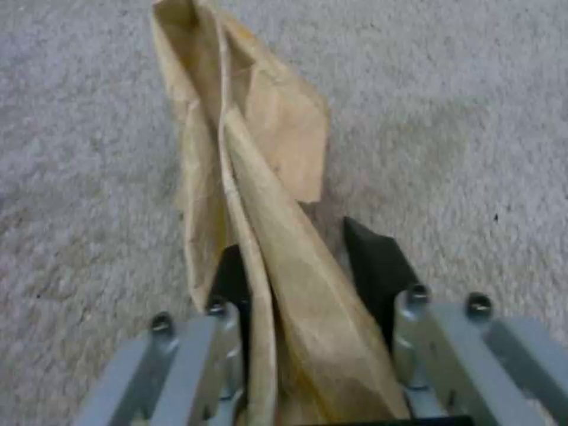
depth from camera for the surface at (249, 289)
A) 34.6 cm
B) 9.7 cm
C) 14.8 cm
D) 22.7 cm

B)

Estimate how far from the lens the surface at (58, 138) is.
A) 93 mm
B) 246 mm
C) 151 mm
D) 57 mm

C)

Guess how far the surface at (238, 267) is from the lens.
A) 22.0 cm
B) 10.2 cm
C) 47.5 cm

B)

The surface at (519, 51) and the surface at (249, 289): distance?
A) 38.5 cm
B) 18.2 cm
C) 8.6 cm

B)

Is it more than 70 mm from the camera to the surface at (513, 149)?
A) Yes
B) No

A)

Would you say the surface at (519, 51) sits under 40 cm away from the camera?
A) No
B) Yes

B)

